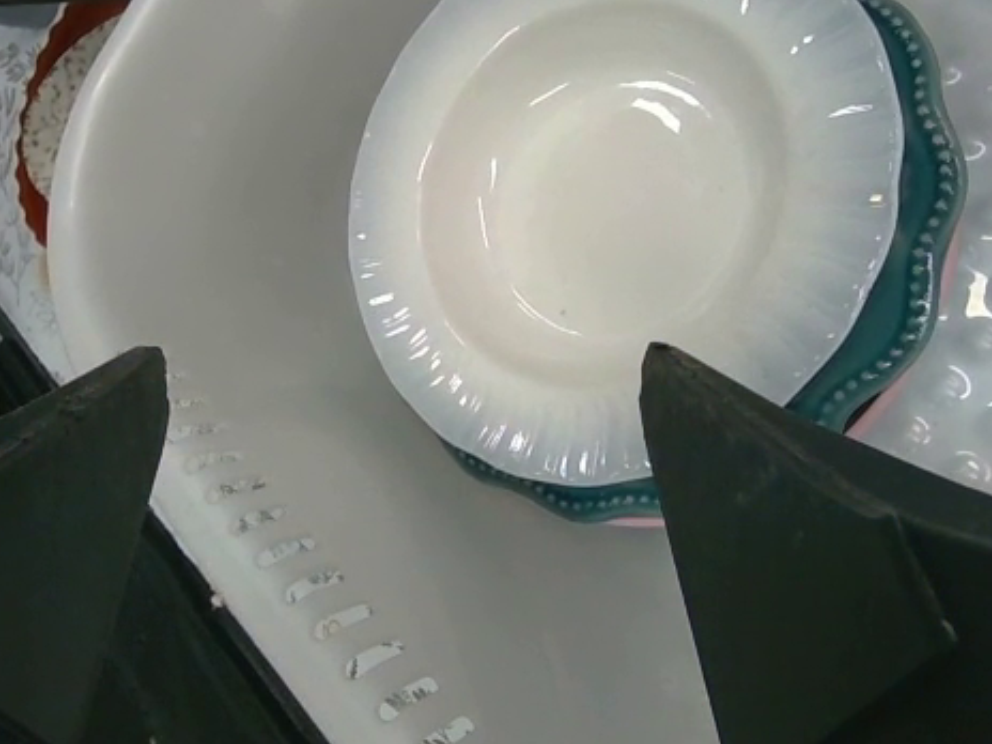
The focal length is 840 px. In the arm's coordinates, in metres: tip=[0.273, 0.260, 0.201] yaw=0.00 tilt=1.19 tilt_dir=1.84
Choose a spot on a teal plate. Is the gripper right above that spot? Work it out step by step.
Teal plate: pixel (892, 328)
Going straight down, the gripper lands at: (628, 402)
Gap right in the picture ≈ 0.067 m
Gap up in the picture ≈ 0.018 m
Picture right, in the arm's axes = (cos(yaw), sin(yaw)) = (cos(0.00), sin(0.00)) = (1.000, 0.000)
Picture up, in the arm's axes = (-sin(yaw), cos(yaw)) = (0.000, 1.000)
Move = gap right × picture right + gap up × picture up = 0.067 × (1.000, 0.000) + 0.018 × (0.000, 1.000) = (0.067, 0.018) m
New position = tip + move = (0.273, 0.260) + (0.067, 0.018) = (0.340, 0.278) m
Length of the move = √(0.067² + 0.018²) = 0.069 m
Lined up (within 0.02 m)? 0.069 ≥ 0.02, so no
